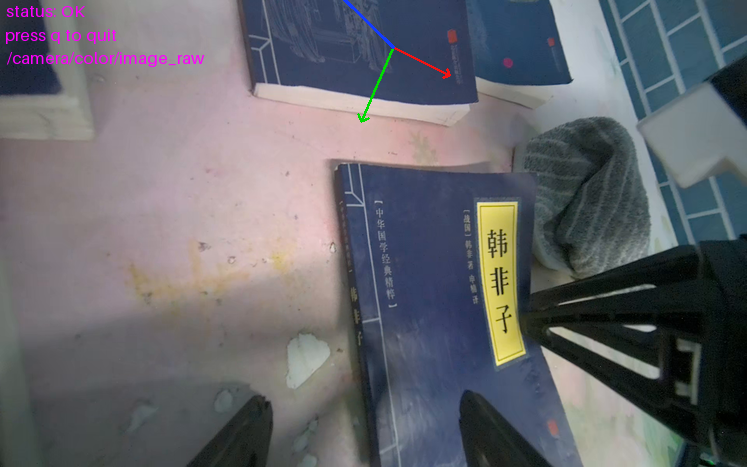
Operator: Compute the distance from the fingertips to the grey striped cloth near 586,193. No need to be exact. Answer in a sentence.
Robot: Distance is 216mm.
